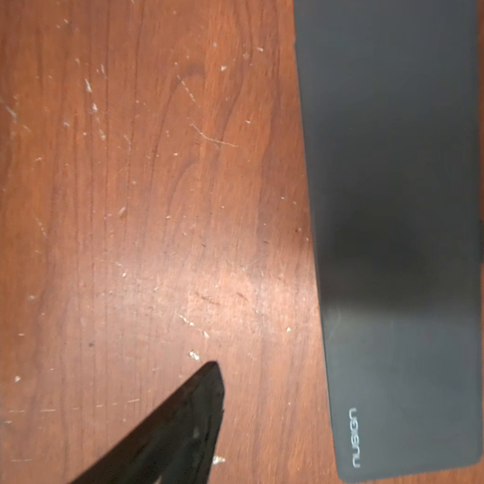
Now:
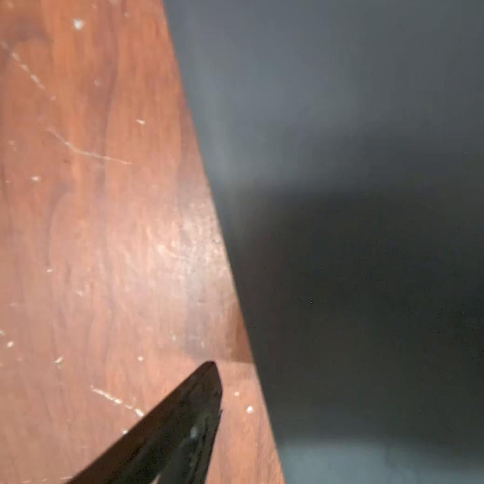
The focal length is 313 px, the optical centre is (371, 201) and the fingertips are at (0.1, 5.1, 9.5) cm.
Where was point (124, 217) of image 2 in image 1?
[226, 180]
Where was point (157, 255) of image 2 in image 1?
[242, 207]
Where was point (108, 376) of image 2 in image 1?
[189, 303]
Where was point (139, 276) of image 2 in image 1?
[227, 221]
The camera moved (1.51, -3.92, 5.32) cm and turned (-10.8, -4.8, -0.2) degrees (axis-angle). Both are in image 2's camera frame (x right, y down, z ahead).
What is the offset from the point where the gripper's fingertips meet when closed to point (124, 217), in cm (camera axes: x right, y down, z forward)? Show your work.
Match in image 1: (226, 180)
Lens distortion: small
Corrected for the turn = (226, 180) rotated by (10.8, 4.8, 0.2) degrees = (253, 121)
Shift in x = 253 - 124 = 129 px
Pixels from centre = 253 - 371 = -118 px
Depth = (focal length · move right - pixels from centre · move ahead) / shift = (313 · 1.51 - (-118) · 5.32) / 129 = (472.63 - (-627.76)) / 129 = 1100.39 / 129 = 8.5 cm
Right of the camera = (x - centre x) · depth / focal length = (124 - 371) · 8.5 / 313 = -6.7 cm
Down from the camera = (y - centre y) · depth / focal length = (217 - 201) · 8.5 / 313 = 0.4 cm
From the fingertips = (right, down, depth) - fingertips = (-6.7, 0.4, 8.5) - (0.1, 5.1, 9.5) = (-6.8, -4.7, -1.0) cm
Would closing now pinch that exact spot? no
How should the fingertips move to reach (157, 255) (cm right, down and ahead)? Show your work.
Match in image 1: (242, 207)
Lens distortion: small
Corrected for the turn = (242, 207) rotated by (10.8, 4.8, 0.2) degrees = (270, 148)
Shift in x = 270 - 157 = 113 px
Pixels from centre = 270 - 371 = -101 px
Depth = (focal length · move right - pixels from centre · move ahead) / shift = (313 · 1.51 - (-101) · 5.32) / 113 = (472.63 - (-537.32)) / 113 = 1009.95 / 113 = 8.9 cm
Right of the camera = (x - centre x) · depth / focal length = (157 - 371) · 8.9 / 313 = -6.1 cm
Down from the camera = (y - centre y) · depth / focal length = (255 - 201) · 8.9 / 313 = 1.5 cm
From the fingertips = (right, down, depth) - fingertips = (-6.1, 1.5, 8.9) - (0.1, 5.1, 9.5) = (-6.2, -3.6, -0.6) cm
Would closing now pinch that exact spot? no
